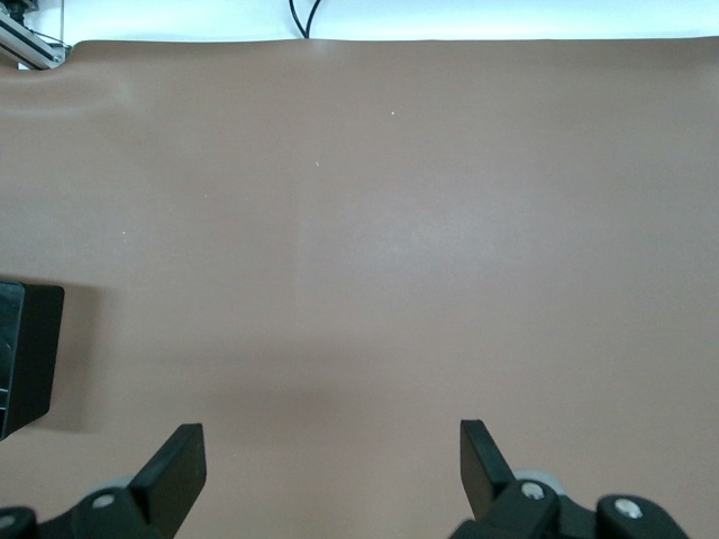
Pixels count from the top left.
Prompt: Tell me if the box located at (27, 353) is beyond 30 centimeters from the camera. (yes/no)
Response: yes

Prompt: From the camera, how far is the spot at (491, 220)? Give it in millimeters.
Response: 725 millimeters

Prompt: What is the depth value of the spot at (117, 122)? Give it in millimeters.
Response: 744 millimeters

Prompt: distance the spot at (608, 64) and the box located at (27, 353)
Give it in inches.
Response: 40.8 inches

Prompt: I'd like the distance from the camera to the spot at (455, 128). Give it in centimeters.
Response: 72.9 centimeters

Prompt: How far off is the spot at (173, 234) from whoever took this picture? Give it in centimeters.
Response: 73.7 centimeters

